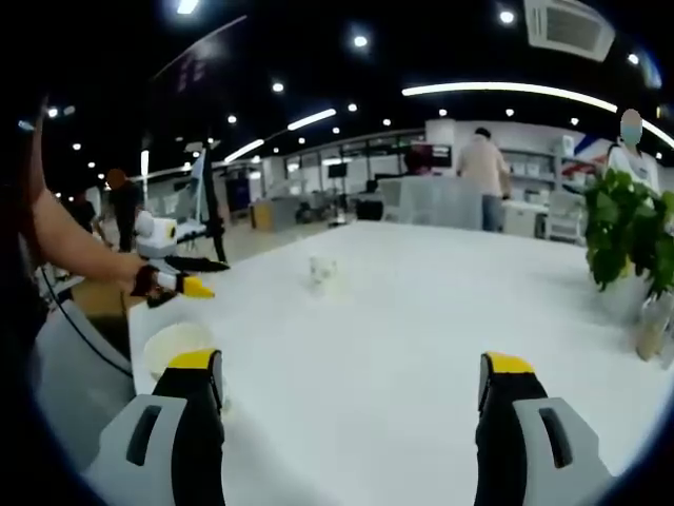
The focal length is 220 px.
**Question:** Is distance camera to point x=373, y=170 smaller than 7.2 m? Reply YES or NO.
**Answer:** YES

**Question:** i need the depth for point x=341, y=202
Give it in m.
**Answer:** Roughly 5.82 m.

**Question:** Is point x=501, y=142 located more distant from the camera compared to point x=437, y=81? Reply YES or NO.
**Answer:** YES

**Question:** From where this photo was taken, how far away is point x=472, y=291? Give it in m.
**Answer:** Estimated at 0.41 m.

**Question:** What distance is point x=367, y=419 from the camera at? Give it in m.
**Answer:** The camera is 0.18 m from point x=367, y=419.

**Question:** I want to know how far point x=367, y=419 is from point x=501, y=142. Give it in m.
**Answer:** My estimate is 5.28 m.

**Question:** Calculate the distance from point x=472, y=291 to point x=373, y=170. Give it in m.
**Answer:** Approximately 5.83 m.

**Question:** camera to point x=215, y=103 distance pls
Give it in m.
**Answer:** The camera is 2.70 m from point x=215, y=103.

